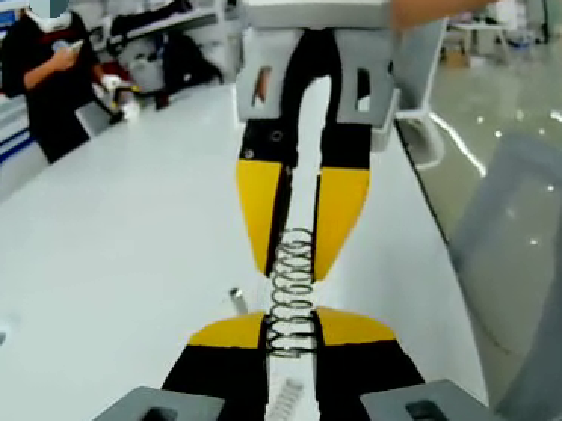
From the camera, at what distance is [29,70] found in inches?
38.25

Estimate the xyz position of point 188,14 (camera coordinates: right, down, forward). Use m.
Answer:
(-0.677, -1.385, 1.909)

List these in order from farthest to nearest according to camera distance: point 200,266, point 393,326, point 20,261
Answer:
point 20,261 > point 200,266 > point 393,326

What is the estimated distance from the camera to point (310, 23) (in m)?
0.145

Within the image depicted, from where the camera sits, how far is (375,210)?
453 millimetres

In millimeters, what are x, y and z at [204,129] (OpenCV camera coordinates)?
(-241, -253, 964)

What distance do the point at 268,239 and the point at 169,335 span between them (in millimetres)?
262

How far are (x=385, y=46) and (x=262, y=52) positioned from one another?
2.60 inches

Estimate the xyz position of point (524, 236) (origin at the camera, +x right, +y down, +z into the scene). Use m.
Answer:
(0.246, 0.036, 0.256)

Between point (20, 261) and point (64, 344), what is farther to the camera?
point (20, 261)

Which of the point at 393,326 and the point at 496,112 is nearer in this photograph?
the point at 393,326

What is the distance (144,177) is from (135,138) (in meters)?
0.421

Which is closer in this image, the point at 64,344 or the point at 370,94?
the point at 370,94

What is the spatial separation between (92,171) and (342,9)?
0.920m

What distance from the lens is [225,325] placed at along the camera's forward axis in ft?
0.318

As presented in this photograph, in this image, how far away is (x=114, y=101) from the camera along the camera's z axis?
1.371m

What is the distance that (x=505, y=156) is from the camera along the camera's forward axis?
27.9 centimetres

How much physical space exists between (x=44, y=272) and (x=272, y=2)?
0.559m

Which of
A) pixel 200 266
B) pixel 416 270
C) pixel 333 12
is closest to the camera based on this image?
pixel 333 12

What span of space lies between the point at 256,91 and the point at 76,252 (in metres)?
0.506

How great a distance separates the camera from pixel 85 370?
282 millimetres

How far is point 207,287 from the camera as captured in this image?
0.384 meters

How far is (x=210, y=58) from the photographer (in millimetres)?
2449
